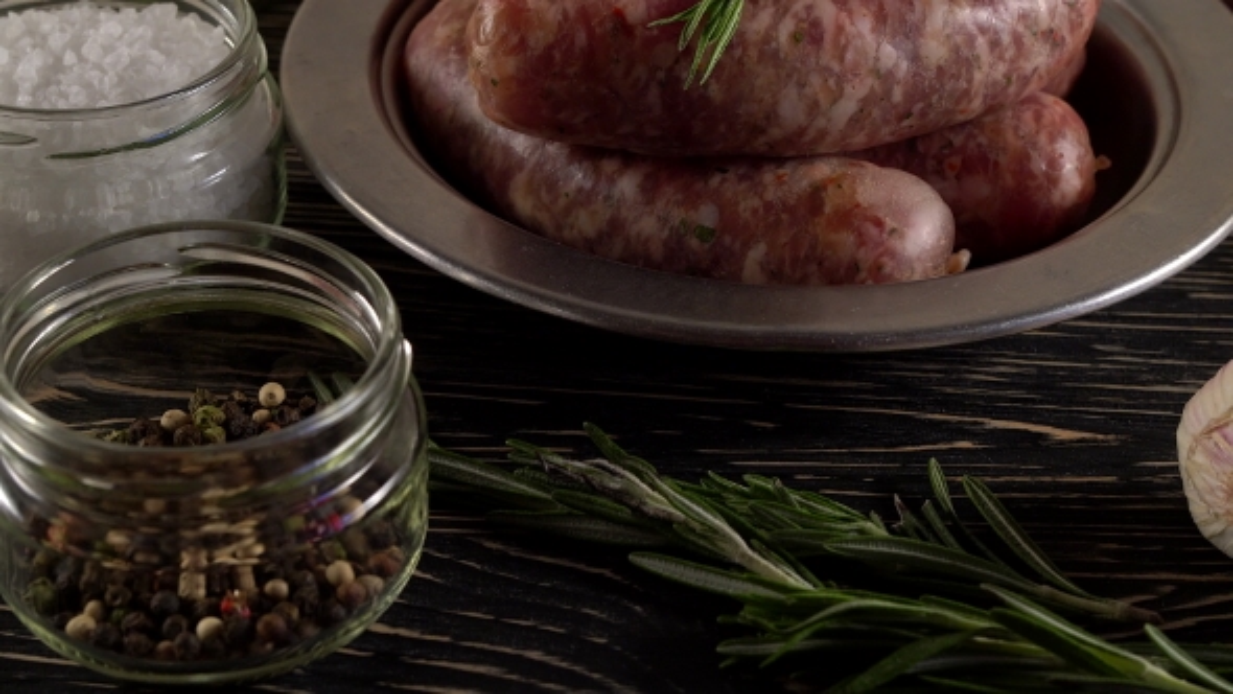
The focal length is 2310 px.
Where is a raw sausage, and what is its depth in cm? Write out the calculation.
Pixel: (1006, 174)
Opposite edges: (851, 155), (1094, 176)
Span in pixels = √((1094 − 851)² + (176 − 155)²) = 244 px
Physical span ≈ 4.8 cm
Distance = focal length × physical span / span in pixels = 2310 × 4.8 / 244 = 45.4 cm
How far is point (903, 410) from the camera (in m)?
0.430
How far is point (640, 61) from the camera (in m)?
0.423
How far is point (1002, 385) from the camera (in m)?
0.438
